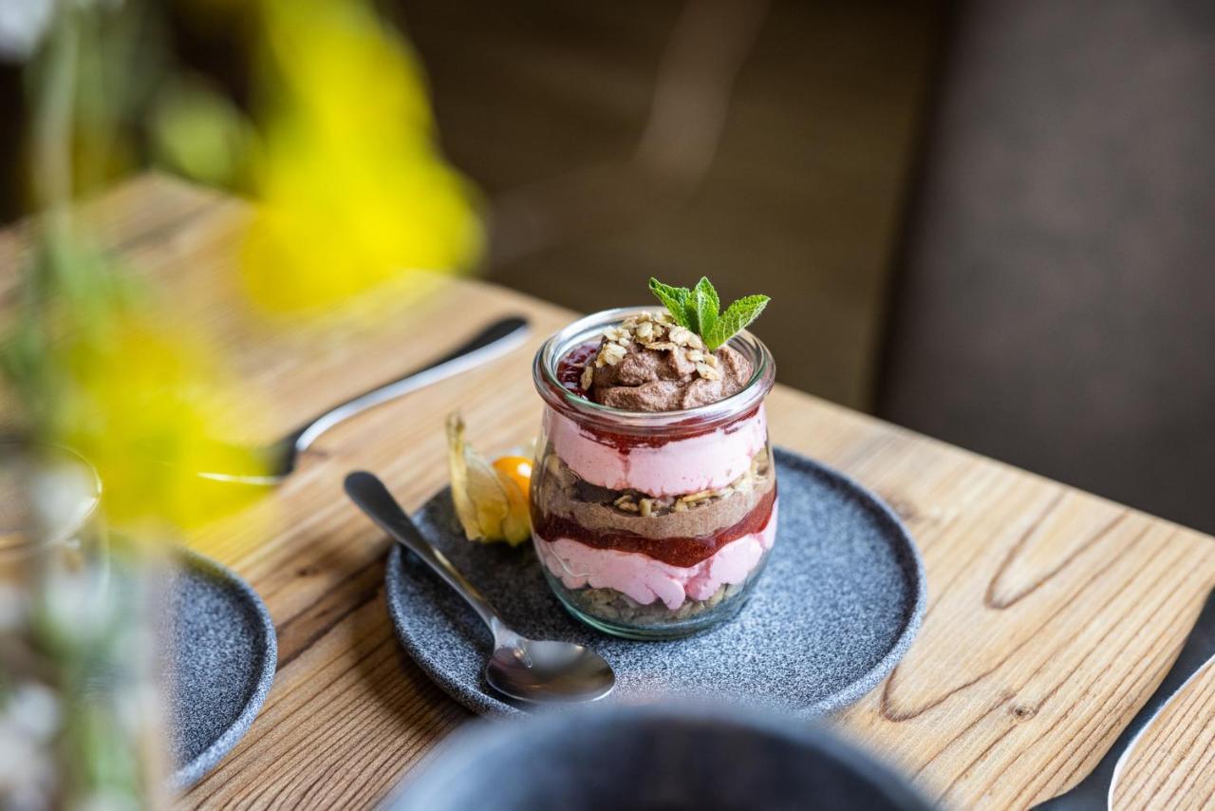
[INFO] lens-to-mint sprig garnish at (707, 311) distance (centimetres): 52
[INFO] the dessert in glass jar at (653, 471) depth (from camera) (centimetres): 51
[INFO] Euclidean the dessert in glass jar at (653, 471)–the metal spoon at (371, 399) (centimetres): 18
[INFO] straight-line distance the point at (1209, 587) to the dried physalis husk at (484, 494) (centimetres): 22
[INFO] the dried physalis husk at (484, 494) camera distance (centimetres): 57
